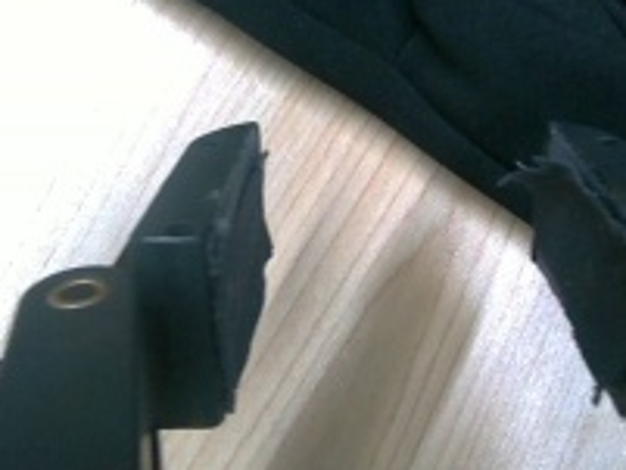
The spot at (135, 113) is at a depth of 5 inches.
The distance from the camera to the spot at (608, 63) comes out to 5 inches.
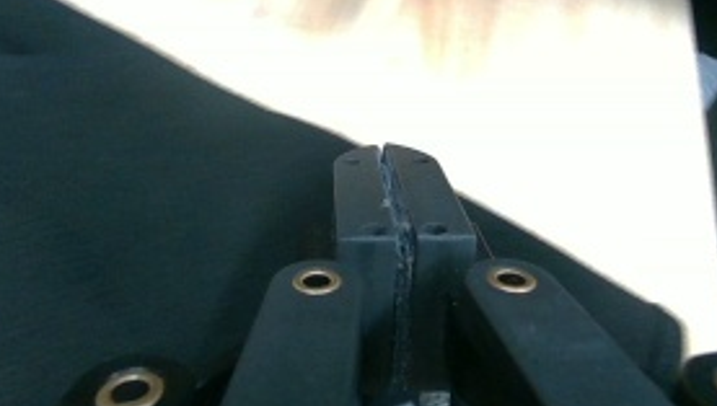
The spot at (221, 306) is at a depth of 5 inches.
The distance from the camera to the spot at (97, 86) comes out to 6 inches.
